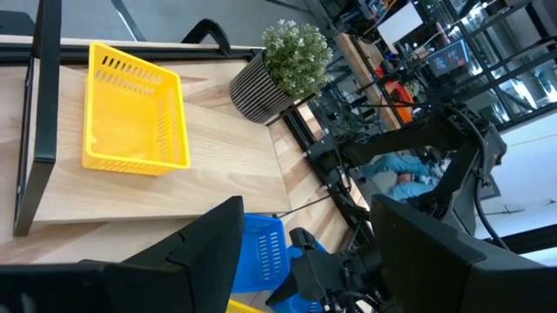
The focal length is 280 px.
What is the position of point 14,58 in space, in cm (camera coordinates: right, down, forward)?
(-32.4, -12.2, 34.0)

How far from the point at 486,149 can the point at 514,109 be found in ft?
15.373

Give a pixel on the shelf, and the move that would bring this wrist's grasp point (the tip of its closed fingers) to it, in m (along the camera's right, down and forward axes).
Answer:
[218, 165], offset (-0.116, -0.009, 0.361)

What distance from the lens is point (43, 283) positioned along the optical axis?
0.116 ft

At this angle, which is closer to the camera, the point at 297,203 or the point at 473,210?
the point at 473,210

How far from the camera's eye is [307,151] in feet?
2.593

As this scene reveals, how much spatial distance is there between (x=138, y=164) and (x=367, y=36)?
91.51 inches

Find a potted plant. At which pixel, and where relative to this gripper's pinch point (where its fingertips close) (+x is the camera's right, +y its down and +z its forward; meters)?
[291, 65], offset (0.011, -0.204, 0.446)

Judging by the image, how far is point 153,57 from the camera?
512 millimetres

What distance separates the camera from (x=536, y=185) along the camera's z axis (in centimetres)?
384.7

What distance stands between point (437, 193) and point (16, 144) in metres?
0.513

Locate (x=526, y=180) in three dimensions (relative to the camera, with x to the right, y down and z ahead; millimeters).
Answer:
(3435, 295, 3902)

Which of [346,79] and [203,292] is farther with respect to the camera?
[346,79]

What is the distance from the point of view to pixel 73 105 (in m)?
0.341

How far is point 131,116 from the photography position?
0.387 meters

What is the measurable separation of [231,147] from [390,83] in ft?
6.298

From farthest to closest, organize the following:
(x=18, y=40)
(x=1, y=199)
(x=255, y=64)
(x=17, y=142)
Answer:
(x=255, y=64)
(x=18, y=40)
(x=17, y=142)
(x=1, y=199)

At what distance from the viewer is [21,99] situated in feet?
1.098

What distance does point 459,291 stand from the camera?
0.199 feet
